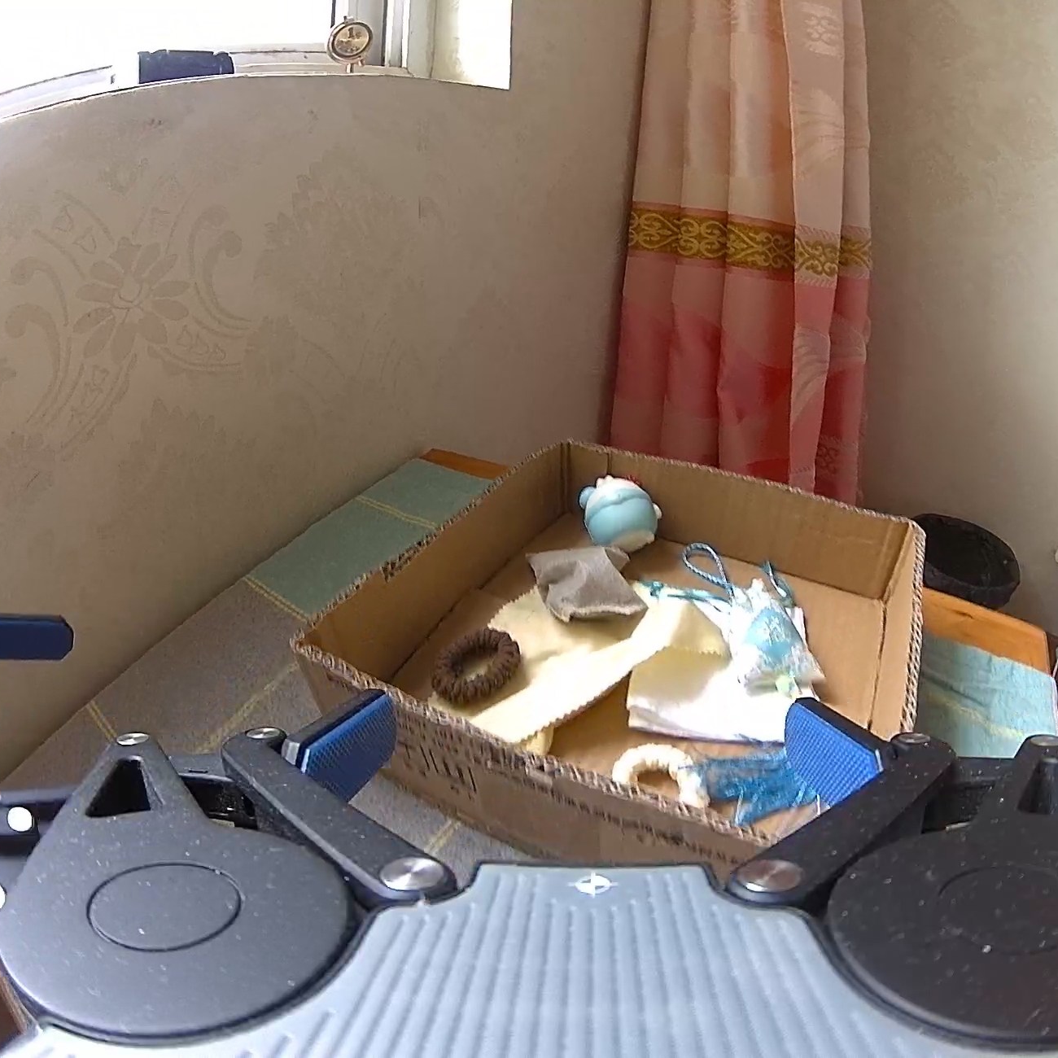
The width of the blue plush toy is 46 mm.
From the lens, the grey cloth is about 329 mm away.
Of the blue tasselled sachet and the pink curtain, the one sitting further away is the pink curtain.
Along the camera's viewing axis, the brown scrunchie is 312 mm out.
